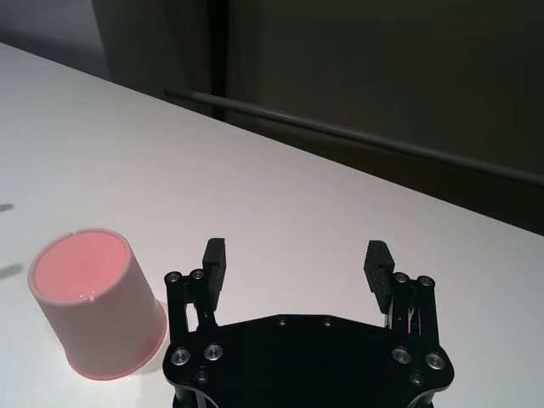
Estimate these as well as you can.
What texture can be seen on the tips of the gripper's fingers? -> The fingertips have a ridged texture.
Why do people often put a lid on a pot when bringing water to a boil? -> A lid traps heat so the water boils faster.
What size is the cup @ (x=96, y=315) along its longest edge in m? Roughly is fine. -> 0.10
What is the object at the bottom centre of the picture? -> It is a black robotic gripper with two fingers.
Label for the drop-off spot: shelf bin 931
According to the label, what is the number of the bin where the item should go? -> Bin 931
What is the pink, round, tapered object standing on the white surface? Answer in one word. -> Cup
